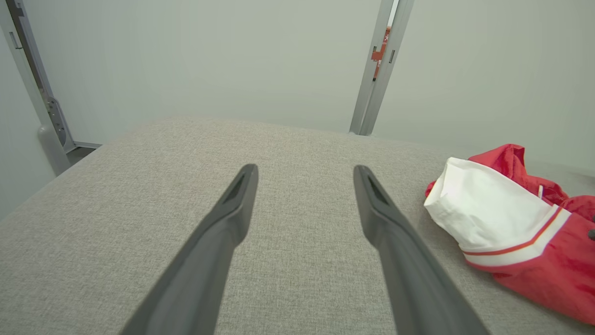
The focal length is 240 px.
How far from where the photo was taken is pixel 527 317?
19.6cm

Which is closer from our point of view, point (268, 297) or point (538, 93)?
point (268, 297)

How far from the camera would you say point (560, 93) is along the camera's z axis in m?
0.683

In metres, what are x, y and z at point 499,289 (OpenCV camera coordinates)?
(0.184, 0.112, 0.213)

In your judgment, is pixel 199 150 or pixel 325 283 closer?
pixel 325 283

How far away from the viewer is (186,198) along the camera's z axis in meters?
0.262

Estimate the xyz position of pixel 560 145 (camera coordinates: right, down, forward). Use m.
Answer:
(0.905, -0.074, 0.778)

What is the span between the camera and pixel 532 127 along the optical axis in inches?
29.44

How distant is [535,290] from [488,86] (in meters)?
0.697

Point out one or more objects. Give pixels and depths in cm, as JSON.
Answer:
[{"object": "garment", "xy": [519, 226], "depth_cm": 22.8}]

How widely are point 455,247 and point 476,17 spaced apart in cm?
65.7

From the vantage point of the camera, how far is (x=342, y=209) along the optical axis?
27.3 centimetres

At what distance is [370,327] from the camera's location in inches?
7.13

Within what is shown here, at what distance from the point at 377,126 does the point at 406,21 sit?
0.980 feet

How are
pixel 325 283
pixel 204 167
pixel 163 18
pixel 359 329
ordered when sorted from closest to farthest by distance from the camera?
pixel 359 329, pixel 325 283, pixel 204 167, pixel 163 18

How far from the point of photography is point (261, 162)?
13.02 inches

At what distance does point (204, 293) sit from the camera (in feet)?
0.202

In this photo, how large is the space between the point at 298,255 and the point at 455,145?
787 millimetres
